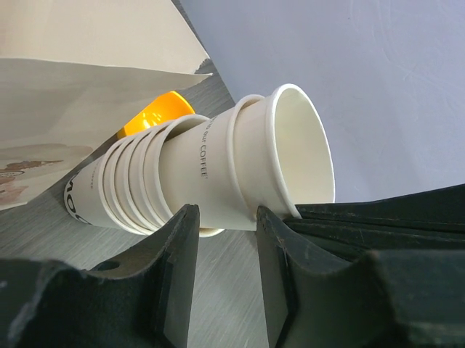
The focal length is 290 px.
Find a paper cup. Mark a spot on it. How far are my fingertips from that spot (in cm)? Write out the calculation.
Where the fingertips would meet: at (226, 210), depth ≈ 14.9 cm
Paper cup: at (197, 168), depth ≈ 16.3 cm
Forward = object depth - fingertip depth = 16.3 - 14.9 = 1.4 cm
Right of the fingertips ≈ -1.7 cm
Down from the fingertips ≈ -2.2 cm
Total distance = √(forward² + right² + down²) = √(1.4² + (-1.7)² + (-2.2)²) = 3.1 cm
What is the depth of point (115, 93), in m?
0.087
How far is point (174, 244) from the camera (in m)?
0.092
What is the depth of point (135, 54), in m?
0.074
